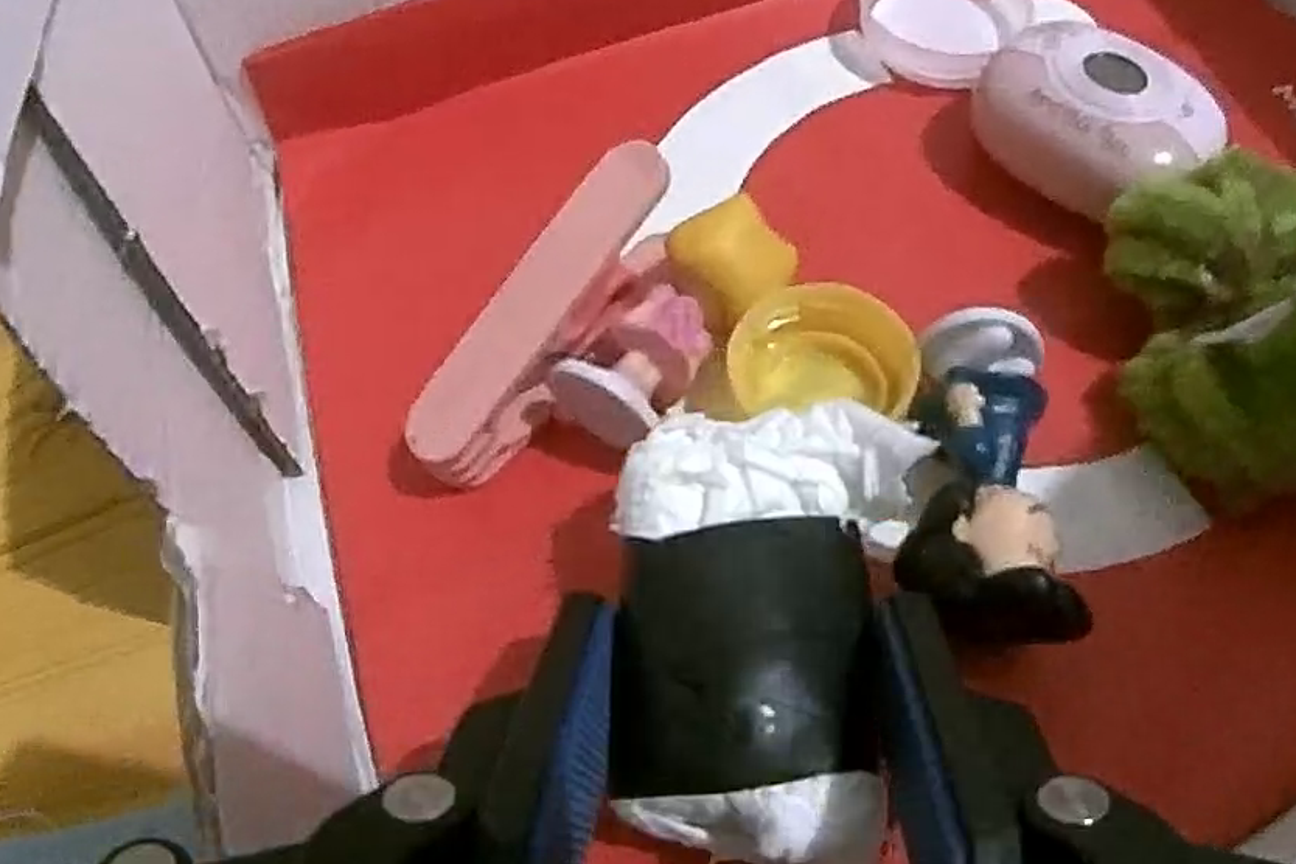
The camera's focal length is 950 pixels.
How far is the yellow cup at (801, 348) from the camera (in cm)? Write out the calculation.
True span ≈ 2.9 cm
Opposite edges: (726, 348), (916, 350)
Span in pixels = √((916 - 726)² + (350 - 348)²) = 190 px
Depth = focal length · true span / span in pixels = 950 · 2.9 / 190 = 14.5 cm
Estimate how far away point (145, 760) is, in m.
0.132
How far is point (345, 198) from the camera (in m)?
0.189
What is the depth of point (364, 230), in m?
0.184
